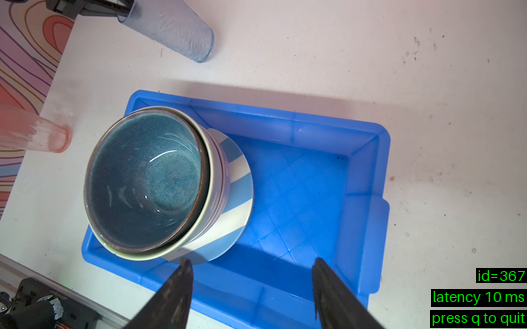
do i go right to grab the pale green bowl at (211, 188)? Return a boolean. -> false
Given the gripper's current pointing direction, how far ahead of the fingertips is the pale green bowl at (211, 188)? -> 9.1 centimetres
